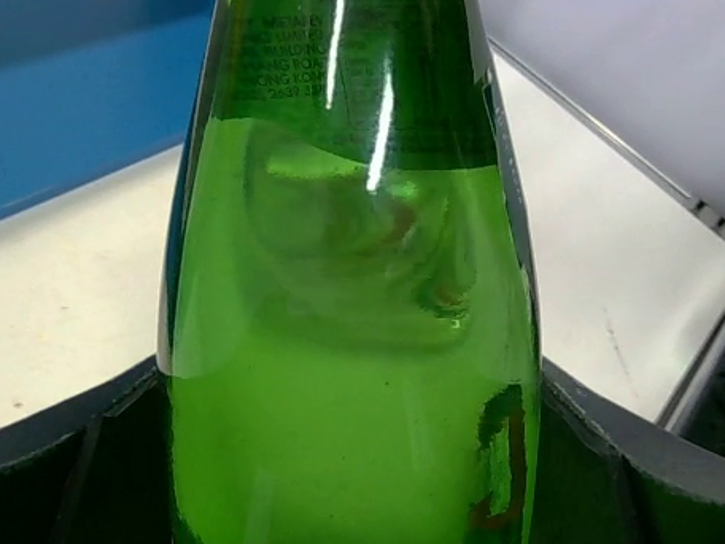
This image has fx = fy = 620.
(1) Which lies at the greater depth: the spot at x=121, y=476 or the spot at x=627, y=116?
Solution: the spot at x=627, y=116
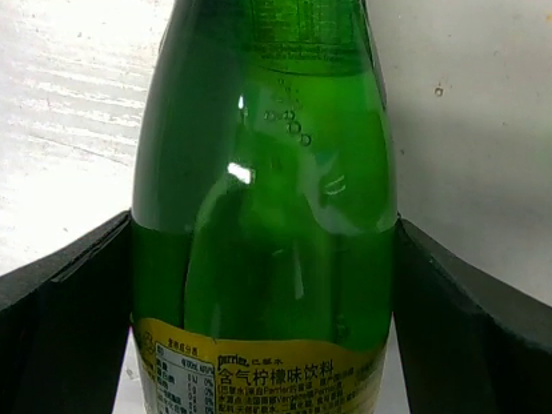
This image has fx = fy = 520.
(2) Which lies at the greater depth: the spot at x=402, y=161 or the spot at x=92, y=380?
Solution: the spot at x=402, y=161
